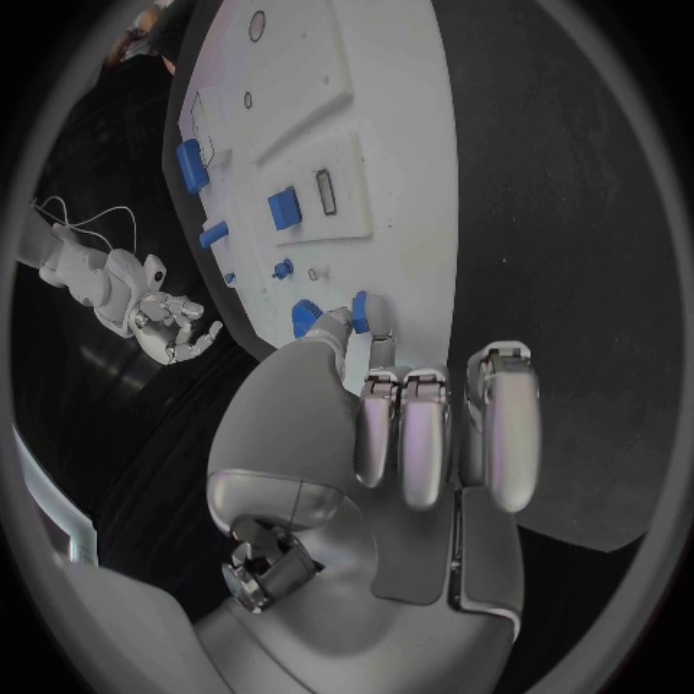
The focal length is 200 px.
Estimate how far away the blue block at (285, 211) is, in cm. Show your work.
Physical size: about 2.1 cm
Edge pixels: (280, 193), (290, 225)
Size in pixels = sqrt((290 - 280)^2 + (225 - 193)^2) = 34 px
Distance from the camera = focal length * physical size / size in pixels = 200 * 2.1 / 34 = 12.4 cm
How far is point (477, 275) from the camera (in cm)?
8.8
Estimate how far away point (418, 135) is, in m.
0.07
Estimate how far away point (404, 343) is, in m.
0.14
